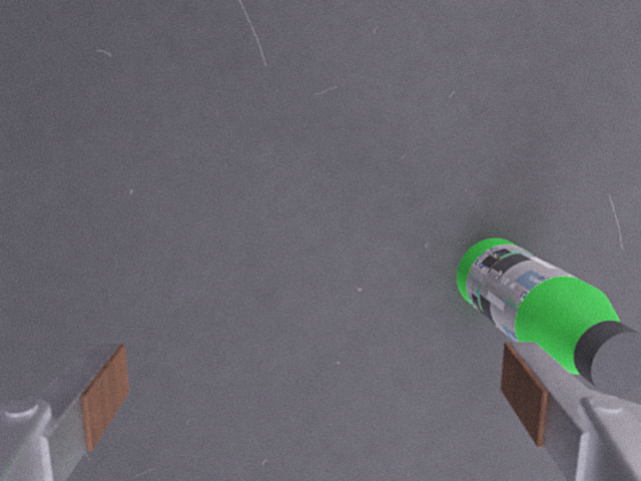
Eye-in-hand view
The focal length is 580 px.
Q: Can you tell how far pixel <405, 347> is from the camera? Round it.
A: 37 cm
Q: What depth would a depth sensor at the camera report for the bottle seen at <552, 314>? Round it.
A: 27 cm
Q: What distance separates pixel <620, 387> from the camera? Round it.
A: 25 cm
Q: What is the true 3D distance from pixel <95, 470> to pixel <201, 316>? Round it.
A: 12 cm
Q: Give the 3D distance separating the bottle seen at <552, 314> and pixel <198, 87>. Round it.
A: 21 cm
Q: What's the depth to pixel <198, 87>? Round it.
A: 31 cm
